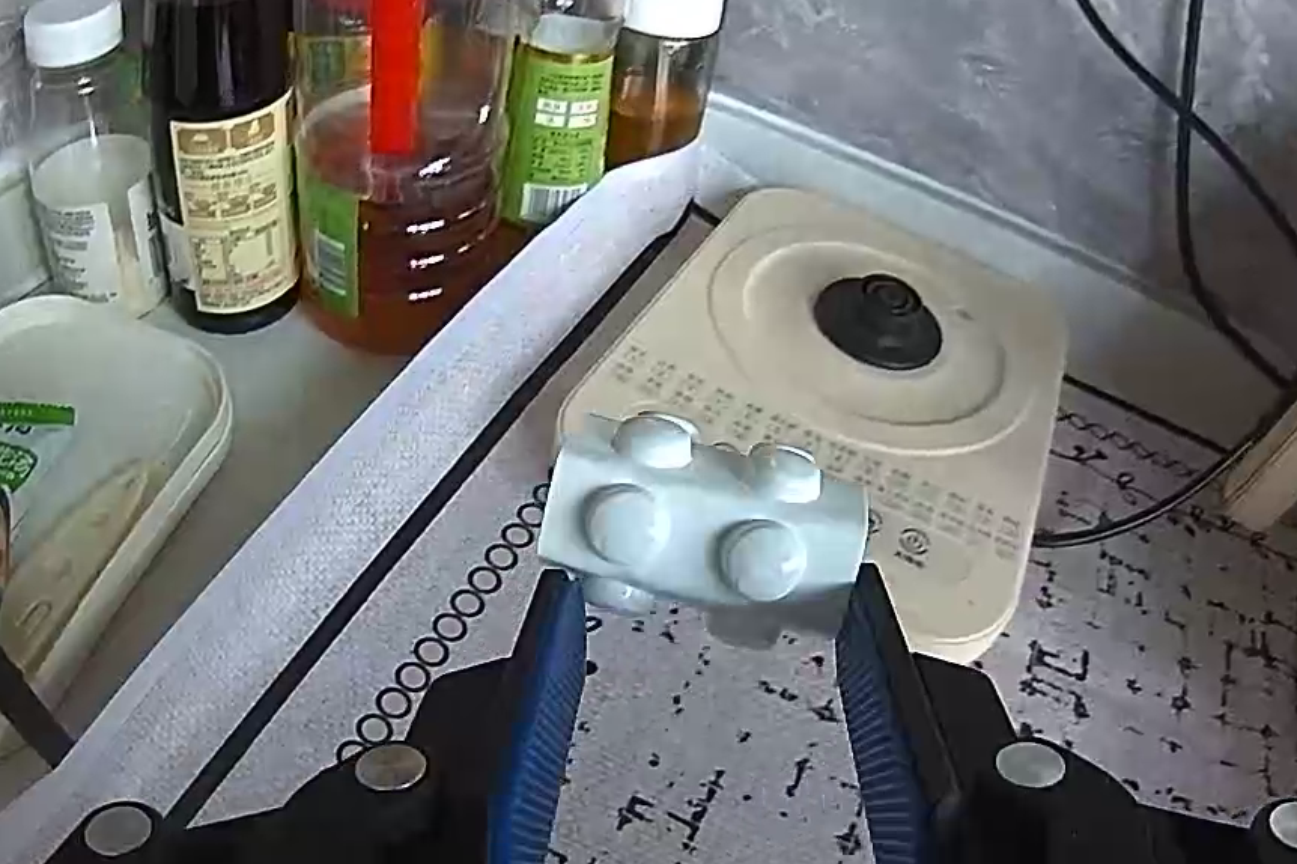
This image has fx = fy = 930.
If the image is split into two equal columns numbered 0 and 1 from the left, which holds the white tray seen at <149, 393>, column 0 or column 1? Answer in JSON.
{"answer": "column 0"}
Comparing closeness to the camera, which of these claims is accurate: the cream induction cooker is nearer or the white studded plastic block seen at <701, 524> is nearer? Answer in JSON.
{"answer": "the white studded plastic block is nearer"}
